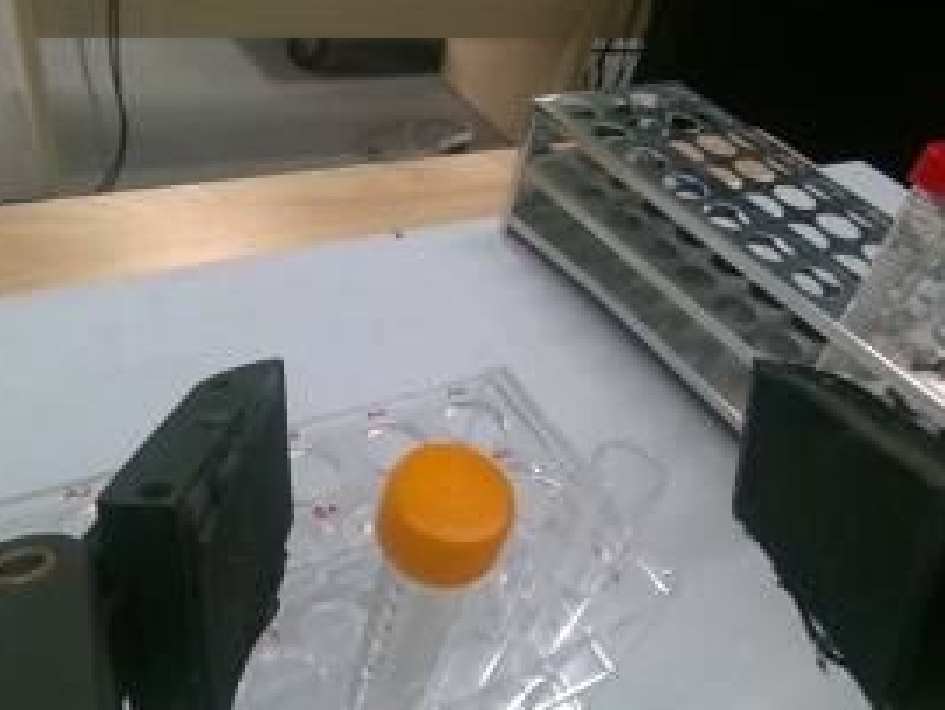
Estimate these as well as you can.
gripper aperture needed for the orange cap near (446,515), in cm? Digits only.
1.9
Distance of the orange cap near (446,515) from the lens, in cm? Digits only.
11.4
